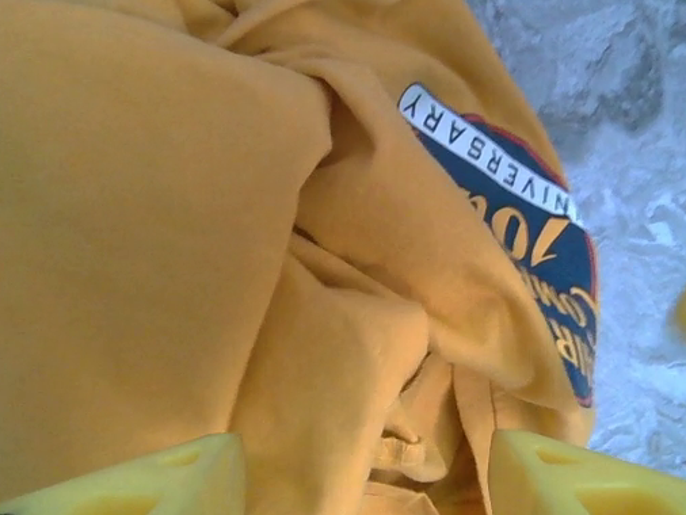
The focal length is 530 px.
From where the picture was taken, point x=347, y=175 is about 15.0 cm away.
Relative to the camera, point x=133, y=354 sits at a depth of 13.4 cm.
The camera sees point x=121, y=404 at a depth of 13.3 cm.
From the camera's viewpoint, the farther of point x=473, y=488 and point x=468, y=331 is point x=473, y=488.
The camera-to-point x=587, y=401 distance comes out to 21.0 cm.
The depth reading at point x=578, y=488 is 6.8 cm.
